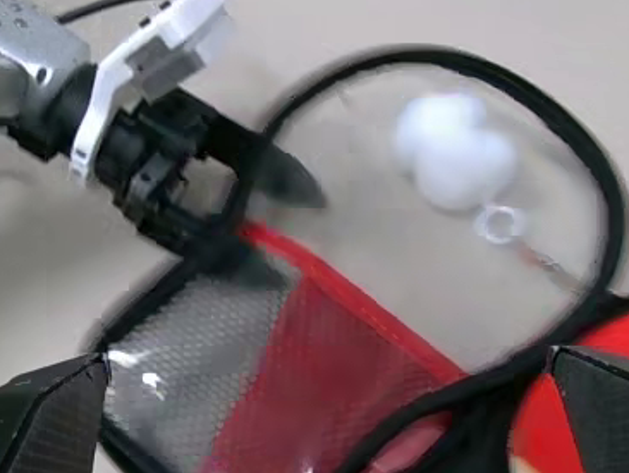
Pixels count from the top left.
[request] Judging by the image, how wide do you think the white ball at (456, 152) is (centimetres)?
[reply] 5.4 centimetres wide.
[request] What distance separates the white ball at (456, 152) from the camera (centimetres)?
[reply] Approximately 35.5 centimetres.
